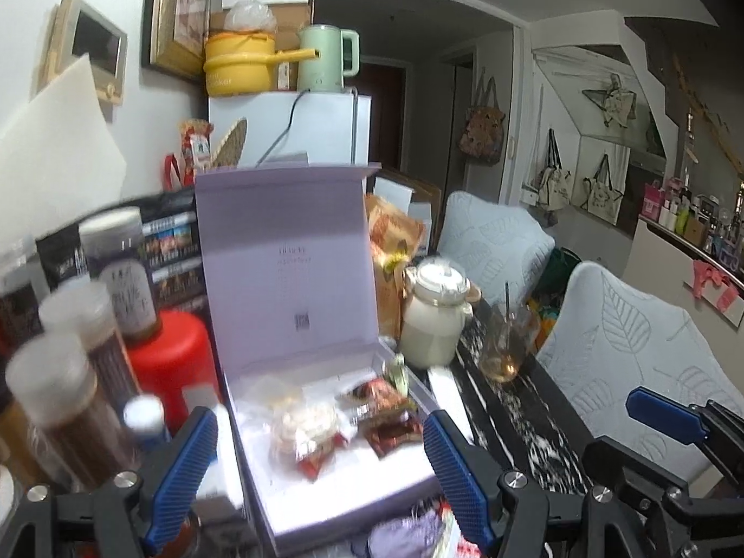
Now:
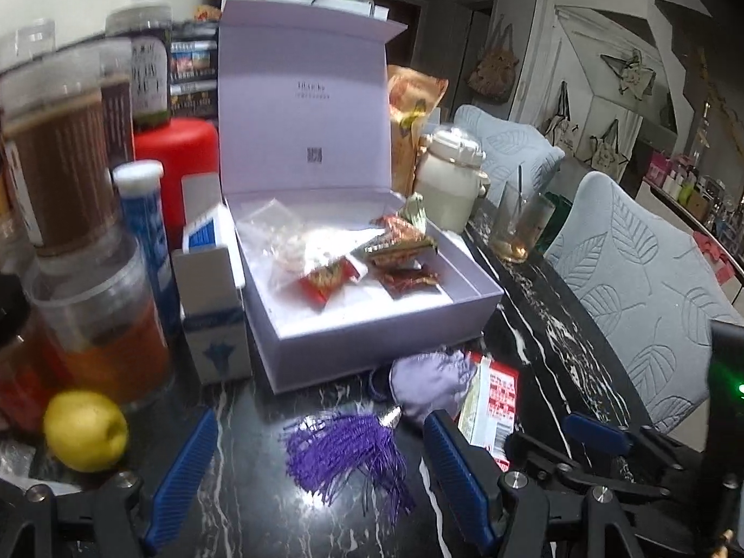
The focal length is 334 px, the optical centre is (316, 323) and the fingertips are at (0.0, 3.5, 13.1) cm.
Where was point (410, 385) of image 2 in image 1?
[384, 550]
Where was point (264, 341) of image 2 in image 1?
[265, 529]
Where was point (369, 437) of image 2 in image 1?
out of view
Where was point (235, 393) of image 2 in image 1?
[247, 555]
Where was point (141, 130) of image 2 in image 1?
[137, 345]
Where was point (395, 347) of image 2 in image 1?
[375, 515]
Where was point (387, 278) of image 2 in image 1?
[374, 438]
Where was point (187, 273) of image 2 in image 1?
[200, 507]
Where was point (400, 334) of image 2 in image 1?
[379, 507]
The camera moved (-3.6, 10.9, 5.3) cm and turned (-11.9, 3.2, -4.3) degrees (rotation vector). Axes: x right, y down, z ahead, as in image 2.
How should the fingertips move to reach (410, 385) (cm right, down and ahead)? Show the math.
Same point in image 1: (384, 550)
Lens distortion: too large to triangulate
Estimated depth ~ 23.2 cm
Right of the camera ~ 6.8 cm
Down from the camera ~ 4.5 cm
From the fingertips = (right, down, depth) - fingertips = (6.8, 4.5, 23.2) - (0.0, 3.5, 13.1) = (6.8, 1.0, 10.1) cm
Between the fingers? no
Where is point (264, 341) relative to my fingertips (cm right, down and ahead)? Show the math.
Same point in image 1: (265, 529)
Lens distortion: too large to triangulate
Estimated depth ~ 24.0 cm
Right of the camera = (x - centre x) * depth / focal length = (264 - 316) * 24.0 / 334 = -3.7 cm
Down from the camera = (y - centre y) * depth / focal length = (341 - 323) * 24.0 / 334 = 1.3 cm
From the fingertips = (right, down, depth) - fingertips = (-3.7, 1.3, 24.0) - (0.0, 3.5, 13.1) = (-3.7, -2.2, 10.9) cm
Between the fingers? no
